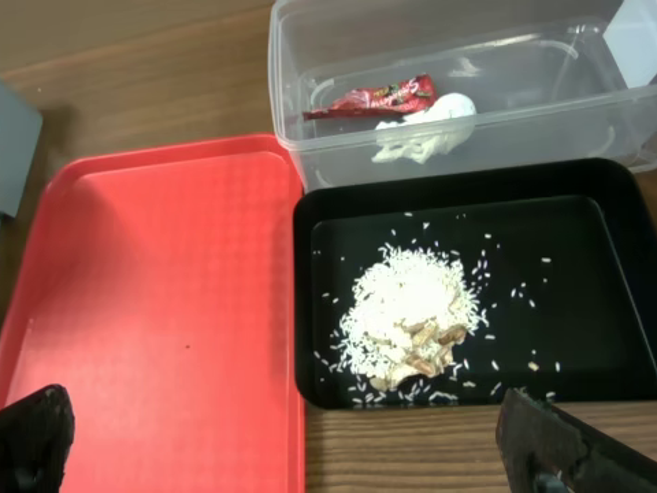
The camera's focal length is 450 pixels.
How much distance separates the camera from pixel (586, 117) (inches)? 13.6
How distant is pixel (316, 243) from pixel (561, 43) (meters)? 0.322
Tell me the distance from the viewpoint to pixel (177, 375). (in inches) 14.9
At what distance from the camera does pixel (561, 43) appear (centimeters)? 46.9
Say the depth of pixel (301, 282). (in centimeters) 37.8
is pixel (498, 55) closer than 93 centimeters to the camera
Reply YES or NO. YES
